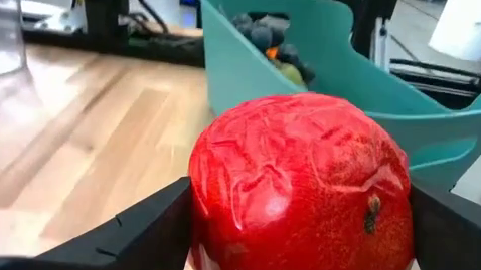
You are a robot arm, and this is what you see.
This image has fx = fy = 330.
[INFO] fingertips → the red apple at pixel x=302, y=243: 3.4 cm.
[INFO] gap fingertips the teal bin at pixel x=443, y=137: 10.7 cm.
